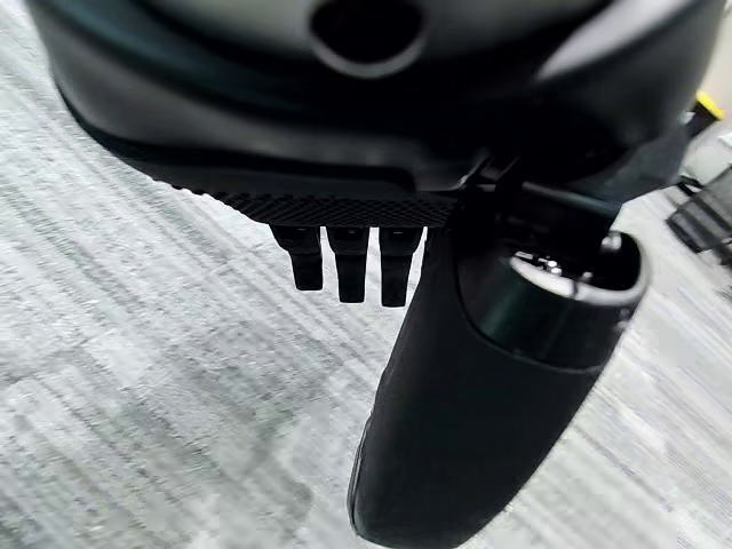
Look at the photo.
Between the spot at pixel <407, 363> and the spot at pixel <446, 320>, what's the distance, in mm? 16 millimeters
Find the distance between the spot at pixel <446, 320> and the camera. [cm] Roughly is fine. 7 centimeters
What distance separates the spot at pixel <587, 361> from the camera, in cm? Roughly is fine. 6 centimeters
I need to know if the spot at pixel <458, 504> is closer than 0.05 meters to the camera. nope
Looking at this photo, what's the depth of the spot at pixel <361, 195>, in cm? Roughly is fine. 7 centimeters
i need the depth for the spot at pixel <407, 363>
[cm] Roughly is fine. 8 centimeters
